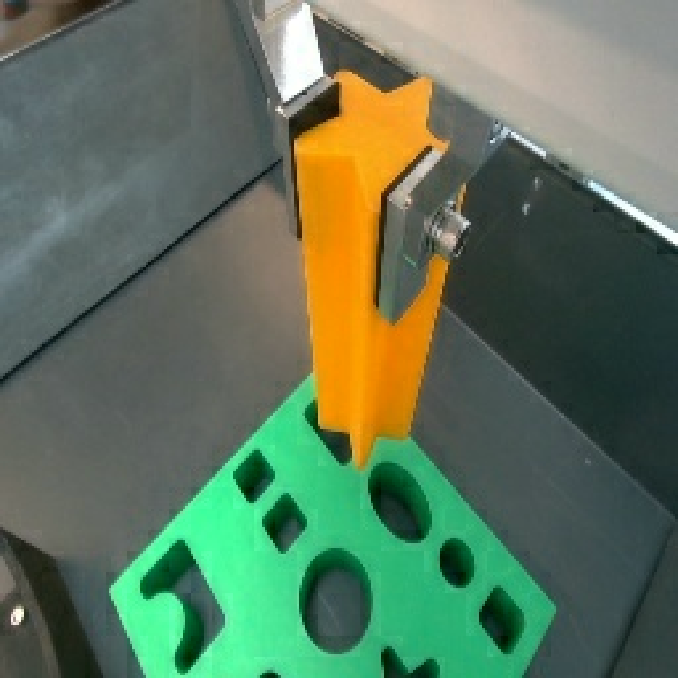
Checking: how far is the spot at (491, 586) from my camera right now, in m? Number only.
0.299
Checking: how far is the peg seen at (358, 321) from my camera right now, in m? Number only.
0.157
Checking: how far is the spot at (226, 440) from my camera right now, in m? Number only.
0.406
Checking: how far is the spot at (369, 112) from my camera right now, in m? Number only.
0.139
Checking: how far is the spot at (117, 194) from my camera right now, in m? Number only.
0.486
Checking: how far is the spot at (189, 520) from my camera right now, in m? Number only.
0.325
